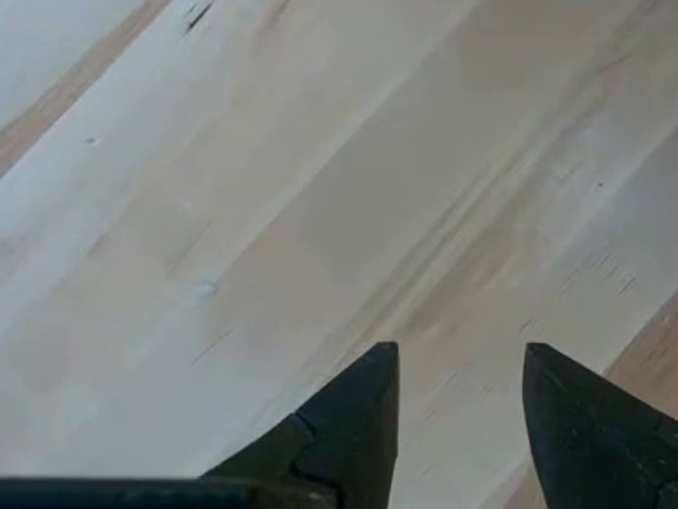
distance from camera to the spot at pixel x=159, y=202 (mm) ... 232
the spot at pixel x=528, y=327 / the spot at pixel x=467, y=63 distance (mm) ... 107
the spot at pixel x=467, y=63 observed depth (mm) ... 221
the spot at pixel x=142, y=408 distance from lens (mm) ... 229
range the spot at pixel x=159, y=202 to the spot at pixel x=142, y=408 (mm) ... 80
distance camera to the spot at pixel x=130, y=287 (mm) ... 232
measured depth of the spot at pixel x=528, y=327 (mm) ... 213
